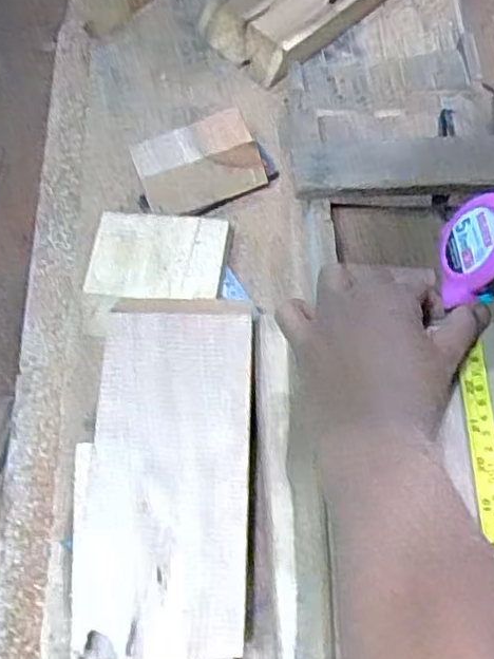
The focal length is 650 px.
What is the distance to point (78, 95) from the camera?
0.677 metres

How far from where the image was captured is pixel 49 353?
55.4 centimetres

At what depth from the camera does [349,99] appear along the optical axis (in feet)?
1.878

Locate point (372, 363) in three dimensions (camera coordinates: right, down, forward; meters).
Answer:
(0.069, 0.019, 0.351)

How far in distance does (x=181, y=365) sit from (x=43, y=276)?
20.0 centimetres

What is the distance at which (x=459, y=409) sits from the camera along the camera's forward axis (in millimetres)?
393

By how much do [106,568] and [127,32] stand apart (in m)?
0.550

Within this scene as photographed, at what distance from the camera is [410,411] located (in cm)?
32.4

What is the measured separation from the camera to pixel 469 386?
0.401 meters

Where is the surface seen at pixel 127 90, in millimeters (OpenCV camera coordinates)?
(-116, -231, 662)

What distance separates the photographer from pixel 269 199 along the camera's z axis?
0.588 metres

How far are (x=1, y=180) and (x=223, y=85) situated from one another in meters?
1.272

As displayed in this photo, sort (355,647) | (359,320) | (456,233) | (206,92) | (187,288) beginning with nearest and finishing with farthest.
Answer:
(355,647) < (359,320) < (456,233) < (187,288) < (206,92)

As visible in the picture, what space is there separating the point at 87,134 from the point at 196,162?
142 mm

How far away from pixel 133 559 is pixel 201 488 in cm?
6.1

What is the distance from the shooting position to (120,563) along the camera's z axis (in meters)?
0.403

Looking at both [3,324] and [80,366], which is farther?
[3,324]

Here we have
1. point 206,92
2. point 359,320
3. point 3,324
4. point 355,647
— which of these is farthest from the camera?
point 3,324

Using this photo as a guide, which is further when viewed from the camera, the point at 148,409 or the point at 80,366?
the point at 80,366

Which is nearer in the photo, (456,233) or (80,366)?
(456,233)

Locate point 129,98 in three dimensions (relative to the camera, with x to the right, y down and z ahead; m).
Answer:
(-0.113, -0.222, 0.657)

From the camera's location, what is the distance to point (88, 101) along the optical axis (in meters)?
0.664

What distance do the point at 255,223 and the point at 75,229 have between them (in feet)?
0.532
